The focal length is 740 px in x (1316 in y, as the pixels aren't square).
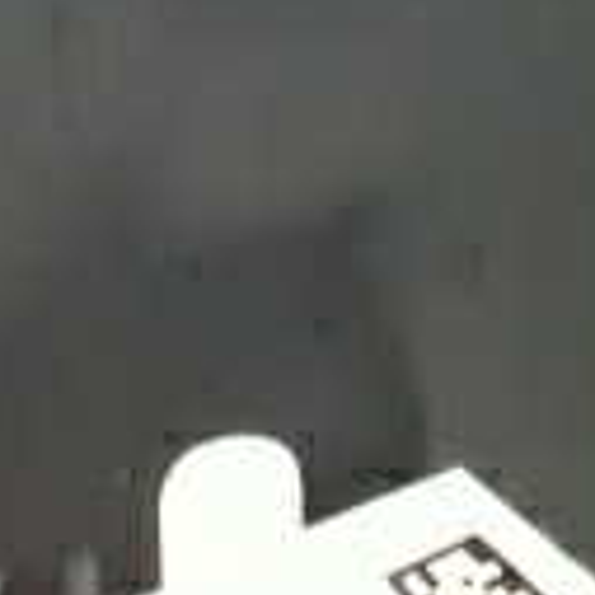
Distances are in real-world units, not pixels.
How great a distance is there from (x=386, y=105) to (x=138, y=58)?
0.156ft

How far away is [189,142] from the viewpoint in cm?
12.7

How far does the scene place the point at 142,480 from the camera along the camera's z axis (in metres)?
0.128

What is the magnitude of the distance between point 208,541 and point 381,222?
0.173 ft

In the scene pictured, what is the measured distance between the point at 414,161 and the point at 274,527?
5.5 centimetres

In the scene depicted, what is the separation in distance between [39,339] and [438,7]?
0.082m

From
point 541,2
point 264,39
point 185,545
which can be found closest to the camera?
point 185,545

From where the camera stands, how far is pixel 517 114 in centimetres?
15.6

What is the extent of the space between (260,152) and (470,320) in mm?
52

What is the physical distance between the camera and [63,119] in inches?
4.69

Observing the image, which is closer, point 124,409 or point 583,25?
point 124,409

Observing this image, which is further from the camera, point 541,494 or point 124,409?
point 541,494

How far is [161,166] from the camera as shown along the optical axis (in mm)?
126

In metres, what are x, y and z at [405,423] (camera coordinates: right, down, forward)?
(0.022, 0.014, 0.149)

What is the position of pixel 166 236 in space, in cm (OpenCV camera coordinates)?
(-2.2, -0.6, 12.7)

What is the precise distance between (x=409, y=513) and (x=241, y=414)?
0.033m

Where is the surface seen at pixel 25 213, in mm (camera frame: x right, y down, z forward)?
(-42, -7, 118)

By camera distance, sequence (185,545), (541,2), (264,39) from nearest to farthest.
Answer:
(185,545), (264,39), (541,2)

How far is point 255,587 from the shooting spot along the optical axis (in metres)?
0.113

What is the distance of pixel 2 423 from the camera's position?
0.390 ft

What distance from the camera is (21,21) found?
11.6 cm

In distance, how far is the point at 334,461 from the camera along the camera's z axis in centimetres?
14.3

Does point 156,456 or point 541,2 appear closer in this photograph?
point 156,456
